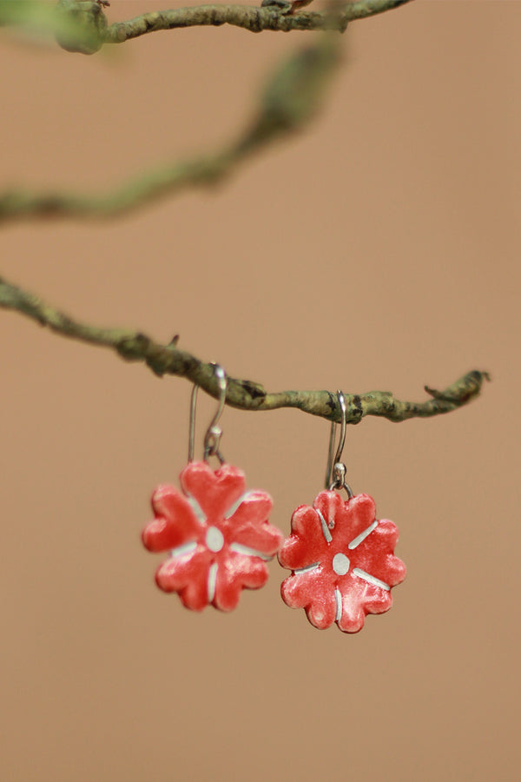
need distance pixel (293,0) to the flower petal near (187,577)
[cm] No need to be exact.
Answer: ~9 cm
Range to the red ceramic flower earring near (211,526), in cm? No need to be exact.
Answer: ~20 cm
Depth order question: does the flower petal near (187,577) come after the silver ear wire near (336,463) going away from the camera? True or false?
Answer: false
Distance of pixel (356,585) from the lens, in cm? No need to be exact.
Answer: ~22 cm
